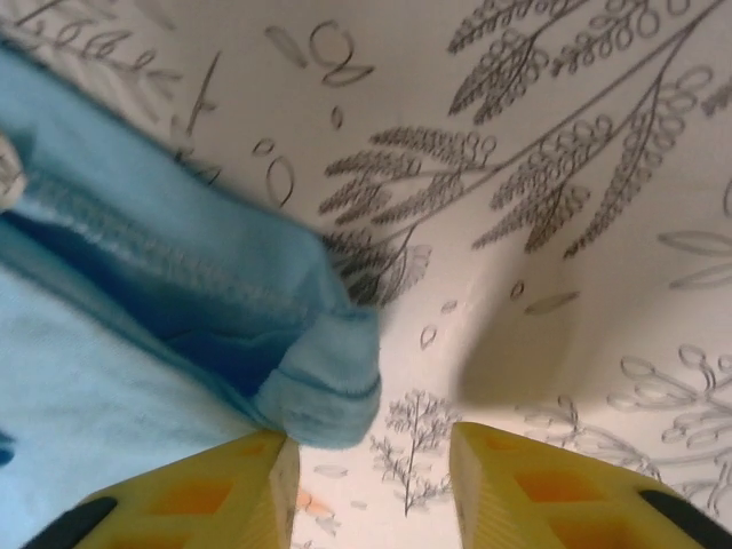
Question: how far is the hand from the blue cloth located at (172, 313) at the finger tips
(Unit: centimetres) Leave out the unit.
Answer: 4.9

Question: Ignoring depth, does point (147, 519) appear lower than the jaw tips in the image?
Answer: yes

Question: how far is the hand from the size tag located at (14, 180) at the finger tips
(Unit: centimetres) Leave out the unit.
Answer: 8.4

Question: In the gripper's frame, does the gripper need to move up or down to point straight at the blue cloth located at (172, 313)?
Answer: up

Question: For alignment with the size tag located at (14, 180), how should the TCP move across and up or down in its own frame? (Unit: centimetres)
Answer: 6.4 left; 5.4 up

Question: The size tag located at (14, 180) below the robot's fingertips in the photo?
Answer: no

